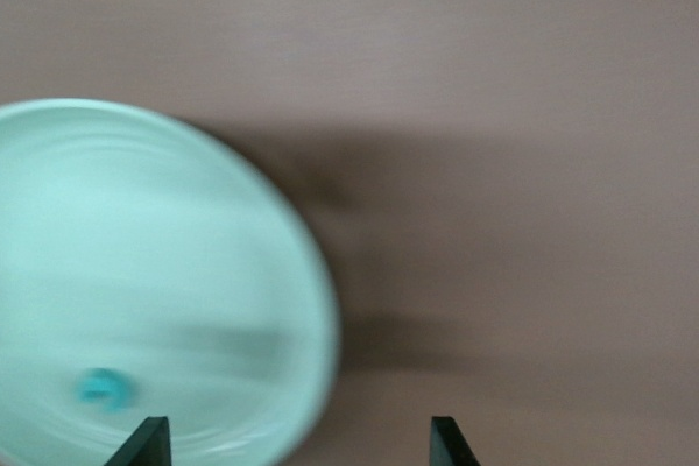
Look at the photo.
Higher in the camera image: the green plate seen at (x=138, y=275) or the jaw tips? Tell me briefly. In the camera image, the green plate seen at (x=138, y=275) appears higher than the jaw tips.
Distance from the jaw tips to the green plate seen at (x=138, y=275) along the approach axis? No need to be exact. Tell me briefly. 2 in more.
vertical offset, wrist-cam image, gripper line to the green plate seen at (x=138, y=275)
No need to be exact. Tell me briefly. About 2 in up.
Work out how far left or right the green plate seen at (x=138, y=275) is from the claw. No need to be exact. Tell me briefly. Probably 3 in left.
